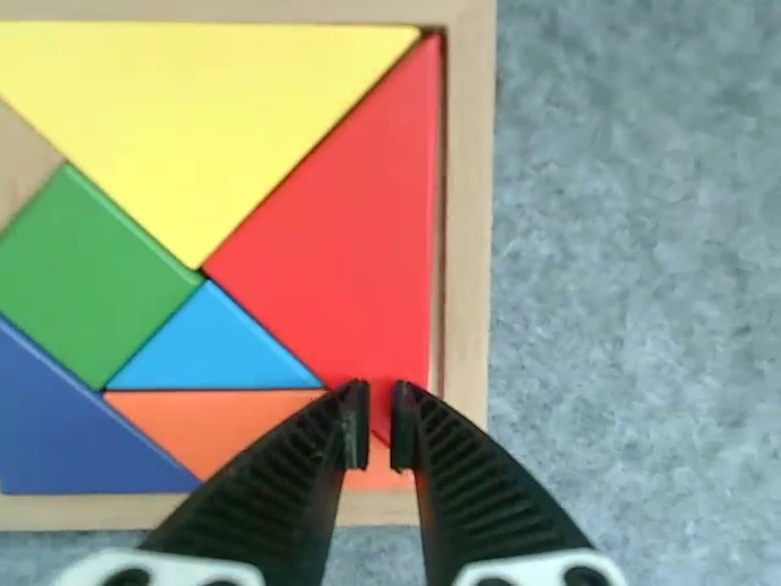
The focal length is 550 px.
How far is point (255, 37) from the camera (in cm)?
10.7
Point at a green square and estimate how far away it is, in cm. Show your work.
Pixel: (90, 286)
Endpoints: (14, 220), (149, 336)
Apparent size = sqrt((149 - 14)^2 + (336 - 220)^2) = 178 px
Actual size: about 3.5 cm
Depth = focal length * actual size / apparent size = 550 * 3.5 / 178 = 10.8 cm
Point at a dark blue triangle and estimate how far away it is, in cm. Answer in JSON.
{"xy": [66, 444], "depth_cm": 12.2}
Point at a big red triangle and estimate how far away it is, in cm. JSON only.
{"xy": [330, 261], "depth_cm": 11.5}
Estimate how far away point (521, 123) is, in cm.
11.9
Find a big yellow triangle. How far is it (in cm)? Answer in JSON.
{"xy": [186, 119], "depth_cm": 10.9}
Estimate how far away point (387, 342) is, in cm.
11.9
